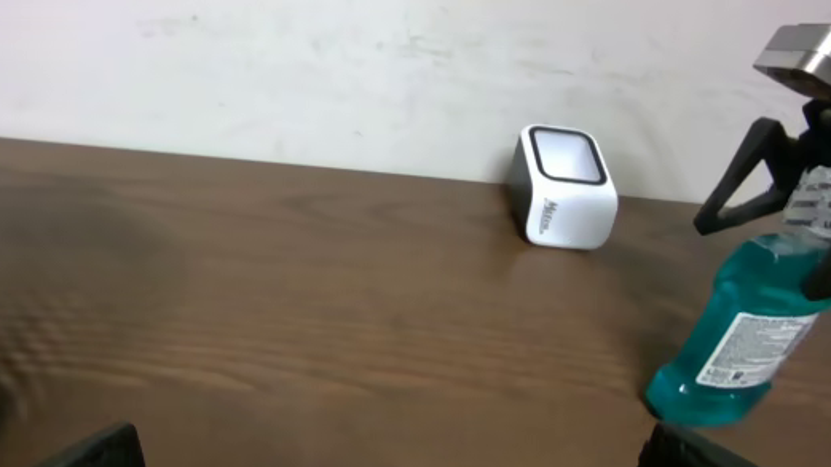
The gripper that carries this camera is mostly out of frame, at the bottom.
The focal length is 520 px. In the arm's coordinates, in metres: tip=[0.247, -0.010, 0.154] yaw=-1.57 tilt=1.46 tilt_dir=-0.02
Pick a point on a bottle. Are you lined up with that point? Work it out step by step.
Bottle: pixel (758, 317)
Spot straight below the gripper: below the image
Gap right in the image ≈ 0.217 m
Gap up in the image ≈ 0.163 m
Image right, in the arm's axes = (cos(yaw), sin(yaw)) = (cos(-1.57), sin(-1.57)) = (0.001, -1.000)
Image up, in the arm's axes = (-sin(yaw), cos(yaw)) = (1.000, 0.001)
Move = gap right × image right + gap up × image up = 0.217 × (0.001, -1.000) + 0.163 × (1.000, 0.001) = (0.163, -0.217) m
Goal = tip + move = (0.247, -0.010) + (0.163, -0.217) = (0.410, -0.227) m
Length of the move = √(0.163² + (-0.217)²) = 0.271 m
Lined up (within 0.02 m)? 0.271 ≥ 0.02, so no
